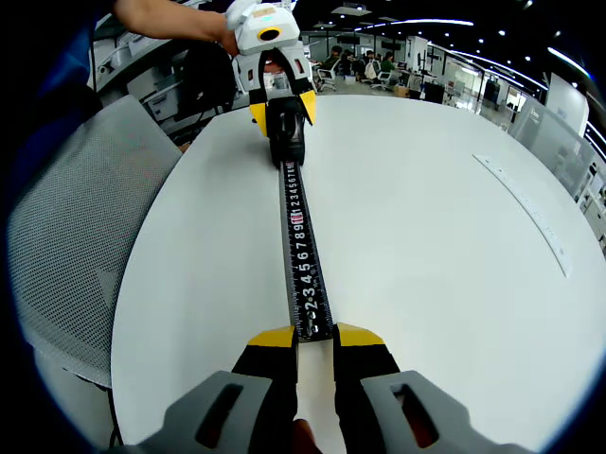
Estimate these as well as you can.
The camera is separated from the point at (263,313) by 0.136 meters.
Between the point at (359,204) and the point at (205,365), the one closer to the camera is the point at (205,365).
The camera sees the point at (297,324) at a depth of 0.112 meters.
In camera coordinates, the point at (273,83) has a depth of 1.005 meters.
Relative to the camera, the point at (472,148) sits at a depth of 0.305 meters.
The range from the camera to the point at (168,336) is 0.120 meters.
